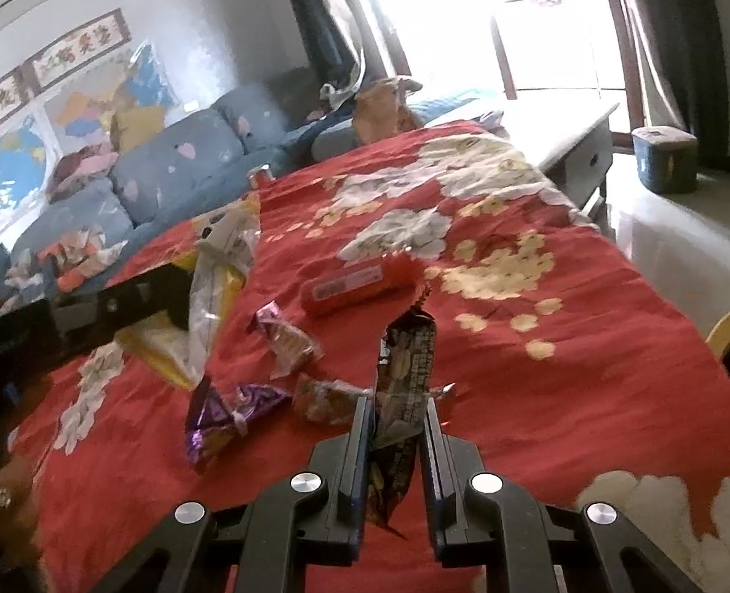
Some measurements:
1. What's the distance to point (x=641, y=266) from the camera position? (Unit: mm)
Depth: 968 millimeters.
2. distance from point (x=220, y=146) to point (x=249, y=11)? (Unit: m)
The distance is about 1.423 meters.
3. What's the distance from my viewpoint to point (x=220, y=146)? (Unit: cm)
Its depth is about 243.2 centimeters.
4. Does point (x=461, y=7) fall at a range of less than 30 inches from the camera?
no
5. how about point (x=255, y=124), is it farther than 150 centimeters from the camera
yes
